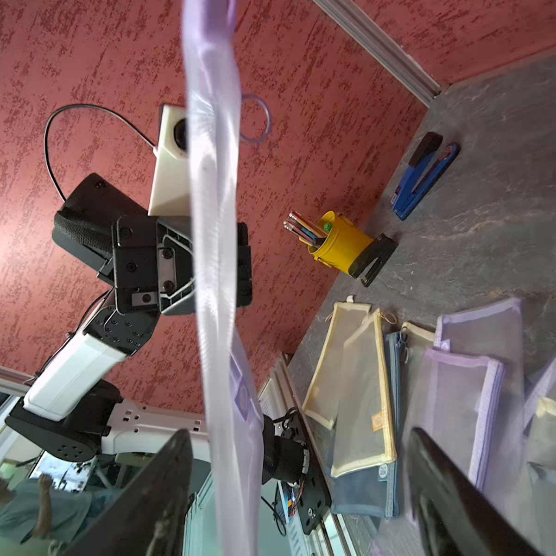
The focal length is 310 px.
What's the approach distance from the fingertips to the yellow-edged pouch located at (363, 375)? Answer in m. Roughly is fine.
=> 0.32m
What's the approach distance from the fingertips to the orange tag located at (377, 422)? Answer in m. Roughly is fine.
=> 0.23m
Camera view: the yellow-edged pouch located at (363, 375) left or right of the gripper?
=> right
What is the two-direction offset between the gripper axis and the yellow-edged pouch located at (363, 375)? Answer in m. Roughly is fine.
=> right by 0.11m, down by 0.27m
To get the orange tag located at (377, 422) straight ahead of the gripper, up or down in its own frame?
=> down
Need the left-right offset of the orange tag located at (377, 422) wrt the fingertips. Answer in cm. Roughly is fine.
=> right by 11cm
